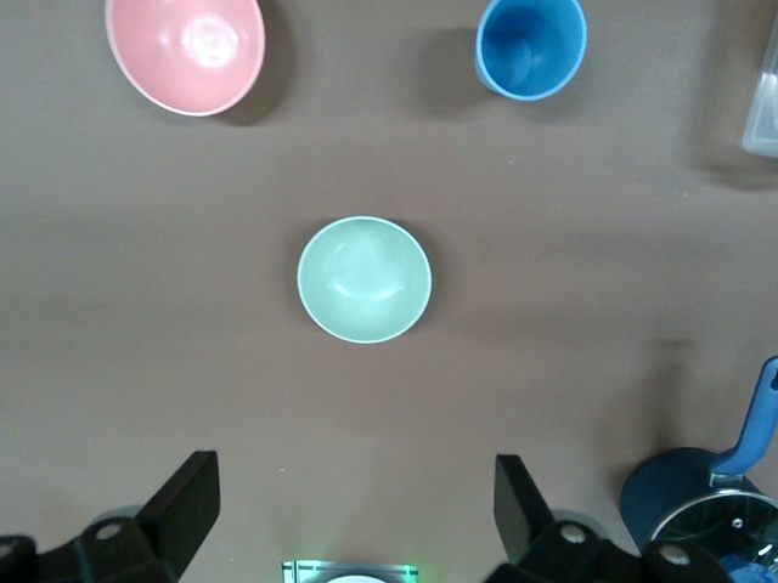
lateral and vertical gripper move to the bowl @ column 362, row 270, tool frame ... 1.8 cm to the left; 4.4 cm up
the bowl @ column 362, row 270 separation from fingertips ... 36.7 cm
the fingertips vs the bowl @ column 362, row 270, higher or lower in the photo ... lower
